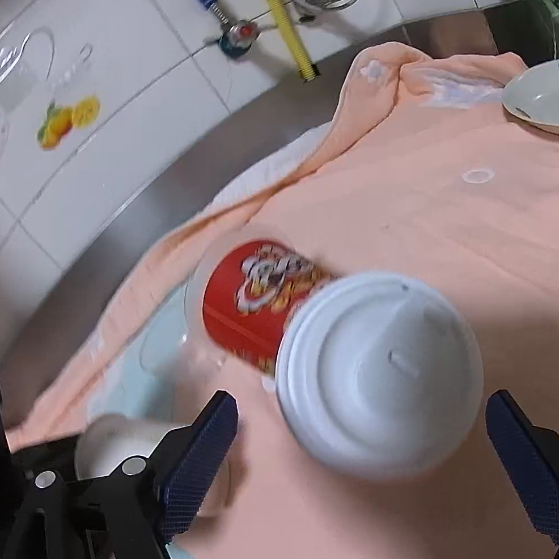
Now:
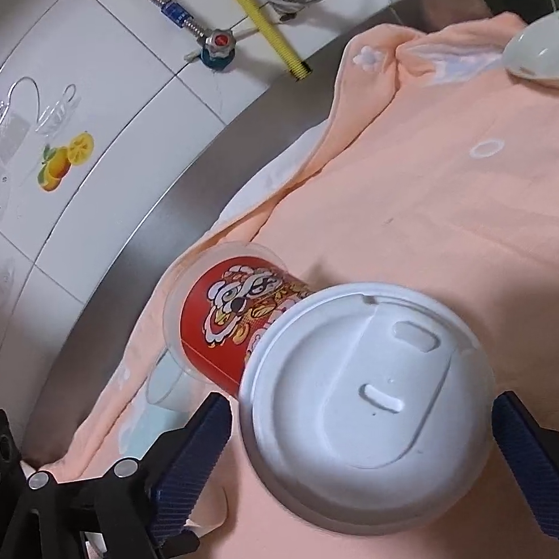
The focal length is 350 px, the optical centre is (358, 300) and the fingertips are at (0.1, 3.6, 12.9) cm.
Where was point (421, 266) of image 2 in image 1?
[417, 269]
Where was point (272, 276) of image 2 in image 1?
[302, 259]
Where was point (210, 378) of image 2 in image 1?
[226, 346]
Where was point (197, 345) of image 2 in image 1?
[228, 312]
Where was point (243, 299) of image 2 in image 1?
[280, 275]
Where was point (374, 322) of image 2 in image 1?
[408, 304]
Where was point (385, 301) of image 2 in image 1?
[413, 288]
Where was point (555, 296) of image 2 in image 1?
[529, 306]
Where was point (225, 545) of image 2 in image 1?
[221, 514]
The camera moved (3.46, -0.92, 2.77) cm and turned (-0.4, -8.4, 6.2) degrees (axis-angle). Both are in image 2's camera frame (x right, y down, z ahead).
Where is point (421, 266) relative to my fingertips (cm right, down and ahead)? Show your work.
Same point in image 1: (417, 269)
Lens distortion: small
Corrected for the turn = (417, 269) rotated by (0.4, 8.4, -6.2) degrees = (467, 256)
Shift in x = 467 - 421 = 46 px
Pixels from centre = 467 - 358 = 109 px
Depth = (focal length * move right - pixels from centre * move ahead) / shift = (350 * 3.46 - 109 * 2.77) / 46 = (1211 - 301.93) / 46 = 909.07 / 46 = 19.8 cm
Right of the camera = (x - centre x) * depth / focal length = (421 - 358) * 19.8 / 350 = 3.6 cm
Down from the camera = (y - centre y) * depth / focal length = (266 - 300) * 19.8 / 350 = -1.9 cm
Offset = (right, down, depth) - fingertips = (3.6, -1.9, 19.8) - (0.1, 3.6, 12.9) = (3.5, -5.5, 6.9) cm
Is that point where the fingertips would close? no
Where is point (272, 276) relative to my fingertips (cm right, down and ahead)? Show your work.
Same point in image 1: (302, 259)
Lens distortion: small
Corrected for the turn = (302, 259) rotated by (0.4, 8.4, -6.2) degrees = (349, 261)
Shift in x = 349 - 272 = 77 px
Pixels from centre = 349 - 358 = -9 px
Depth = (focal length * move right - pixels from centre * move ahead) / shift = (350 * 3.46 - (-9) * 2.77) / 77 = (1211 - (-24.93)) / 77 = 1235.93 / 77 = 16.1 cm
Right of the camera = (x - centre x) * depth / focal length = (272 - 358) * 16.1 / 350 = -4.0 cm
Down from the camera = (y - centre y) * depth / focal length = (276 - 300) * 16.1 / 350 = -1.1 cm
Offset = (right, down, depth) - fingertips = (-4.0, -1.1, 16.1) - (0.1, 3.6, 12.9) = (-4.1, -4.7, 3.2) cm
Is that point where the fingertips would close? no
